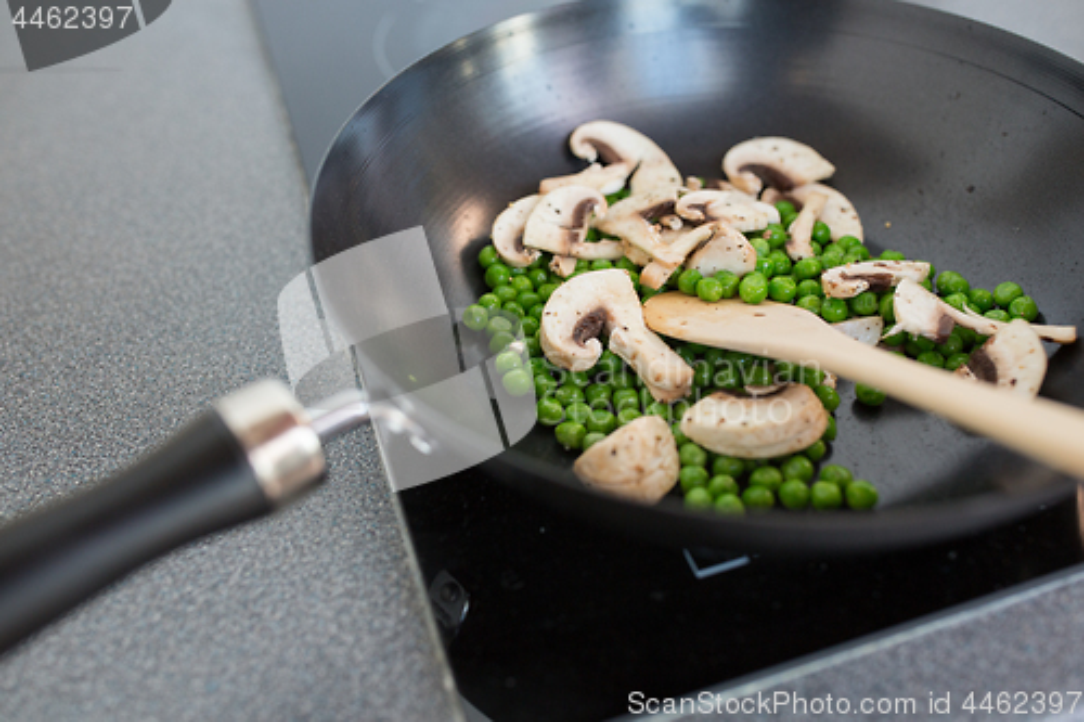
What is the depth value of the mushroom slice with brown cap at pixel (614, 319), in inches? Digits only. 11.3
Tell me how far into the scene the sliced mushroom at pixel (946, 317) sits, measured from the camera. Give it in inches. Digits only. 11.0
Check: the surface at (640, 63) nearer than 6.6 in to camera? Yes or no? no
I'd like the distance from the camera to the surface at (545, 213). Give it in inches. Digits only. 12.5
Depth of the surface at (909, 436) from the viewer, in inches? Digits only. 10.7
